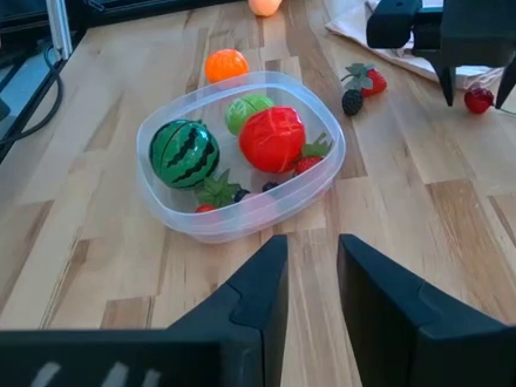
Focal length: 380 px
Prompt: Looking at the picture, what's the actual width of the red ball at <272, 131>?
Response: Roughly 2.2 inches.

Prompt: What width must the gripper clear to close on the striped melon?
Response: Roughly 2.2 inches.

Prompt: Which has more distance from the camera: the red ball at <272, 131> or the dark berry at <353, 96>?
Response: The dark berry.

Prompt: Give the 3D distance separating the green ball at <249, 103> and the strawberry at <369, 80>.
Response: Roughly 5.2 inches.

